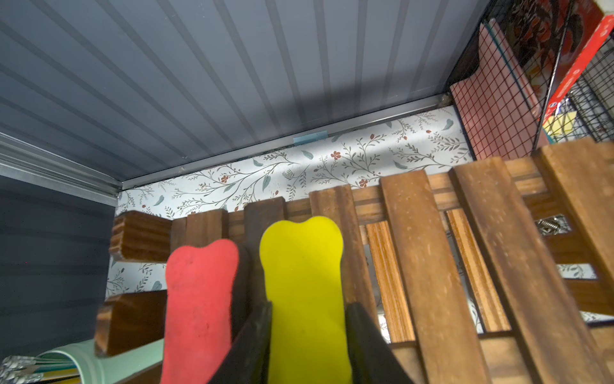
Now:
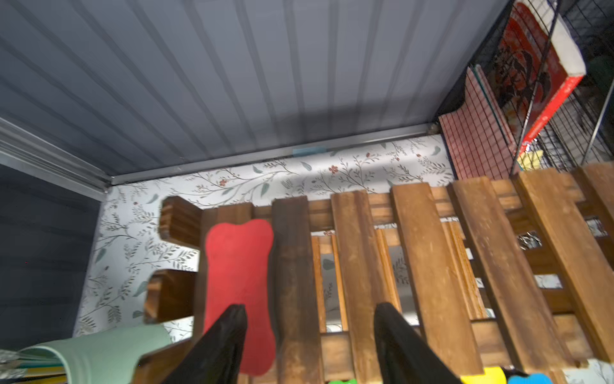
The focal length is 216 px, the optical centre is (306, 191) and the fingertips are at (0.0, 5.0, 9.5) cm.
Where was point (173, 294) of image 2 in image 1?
[133, 320]
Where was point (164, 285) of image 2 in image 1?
[116, 314]
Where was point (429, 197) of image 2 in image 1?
[426, 188]
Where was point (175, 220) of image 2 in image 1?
[130, 239]
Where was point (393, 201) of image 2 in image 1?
[383, 195]
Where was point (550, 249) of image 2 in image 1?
[585, 243]
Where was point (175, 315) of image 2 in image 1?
[140, 341]
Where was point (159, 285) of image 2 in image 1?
[110, 314]
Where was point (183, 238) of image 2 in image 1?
[146, 257]
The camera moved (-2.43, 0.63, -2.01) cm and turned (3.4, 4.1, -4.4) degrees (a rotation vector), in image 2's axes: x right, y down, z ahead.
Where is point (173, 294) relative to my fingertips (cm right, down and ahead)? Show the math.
In image 1: (133, 320)
Lens distortion: small
Corrected for the turn = (133, 320) rotated by (-3.4, -4.1, 4.4) degrees = (87, 332)
Parallax in x = 87 − 173 = -86 px
Pixels from centre = 87 − 306 = -219 px
Depth = (focal length × move right − pixels from centre × move ahead) / parallax = (216 × (-2.43) − (-219) × (-2.01)) / (-86) = (-524.88 − 440.19) / (-86) = -965.07 / (-86) = 11.2 cm
Right of the camera ≈ -7.0 cm
Down from the camera ≈ 5.0 cm
From the fingertips = (right, down, depth) − fingertips = (-7.0, 5.0, 11.2) − (0.0, 5.0, 9.5) = (-7.0, 0.0, 1.7) cm
Between the fingers? no
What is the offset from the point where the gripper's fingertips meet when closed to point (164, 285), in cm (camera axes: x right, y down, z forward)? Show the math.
In image 1: (116, 314)
Lens distortion: small
Corrected for the turn = (116, 314) rotated by (-3.4, -4.1, 4.4) degrees = (68, 324)
Parallax in x = 68 − 164 = -96 px
Pixels from centre = 68 − 306 = -238 px
Depth = (focal length × move right − pixels from centre × move ahead) / parallax = (216 × (-2.43) − (-238) × (-2.01)) / (-96) = (-524.88 − 478.38) / (-96) = -1003.26 / (-96) = 10.5 cm
Right of the camera ≈ -7.0 cm
Down from the camera ≈ 4.3 cm
From the fingertips = (right, down, depth) − fingertips = (-7.0, 4.3, 10.5) − (0.0, 5.0, 9.5) = (-7.0, -0.7, 1.0) cm
Between the fingers? no
